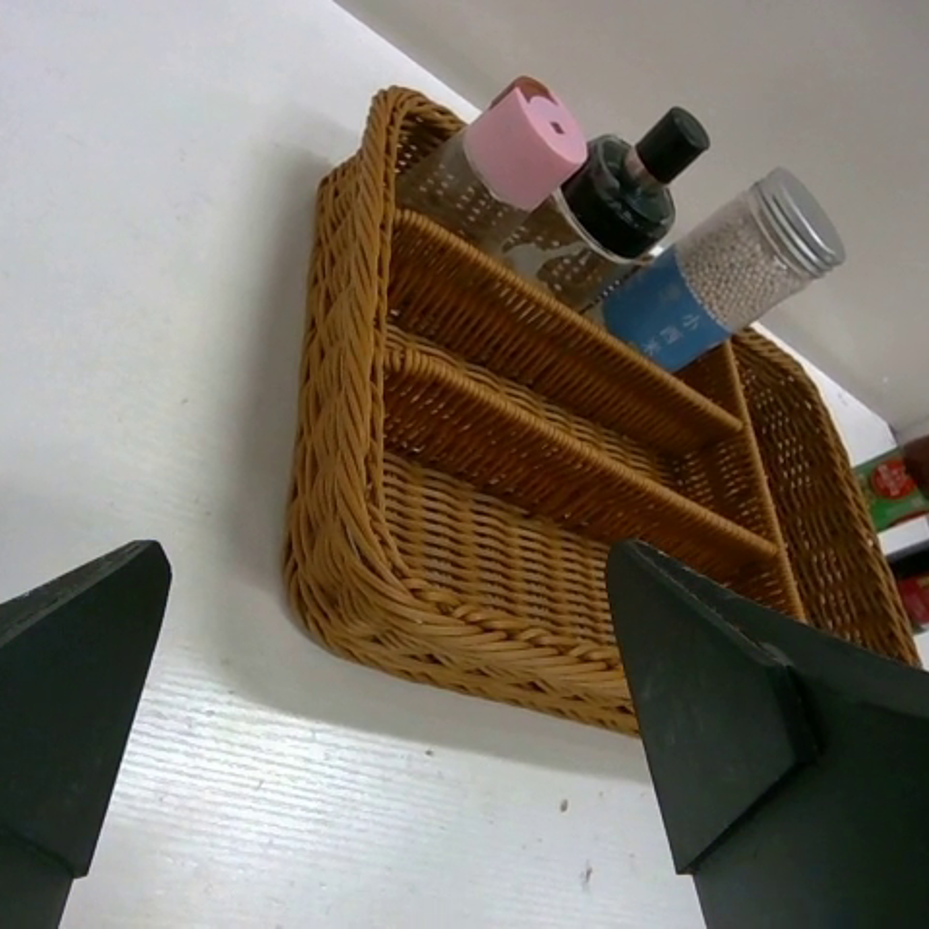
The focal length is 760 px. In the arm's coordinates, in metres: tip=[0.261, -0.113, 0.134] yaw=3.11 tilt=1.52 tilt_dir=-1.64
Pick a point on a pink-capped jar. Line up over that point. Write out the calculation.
Pink-capped jar: at (509, 159)
Where the gripper would land: (152, 717)
Gap right in the picture ≈ 0.071 m
Gap up in the picture ≈ 0.226 m
Picture right, in the arm's axes = (cos(yaw), sin(yaw)) = (cos(3.11), sin(3.11)) = (-1.000, 0.032)
Picture up, in the arm's axes = (-sin(yaw), cos(yaw)) = (-0.032, -1.000)
Move = gap right · picture right + gap up · picture up = 0.071 · (-1.000, 0.032) + 0.226 · (-0.032, -1.000) = (-0.078, -0.224) m
Goal = tip + move = (0.261, -0.113) + (-0.078, -0.224) = (0.183, -0.337) m
Length of the move = √((-0.078)² + (-0.224)²) = 0.237 m
Lined up before the move (within 0.02 m)? 0.237 ≥ 0.02, so no
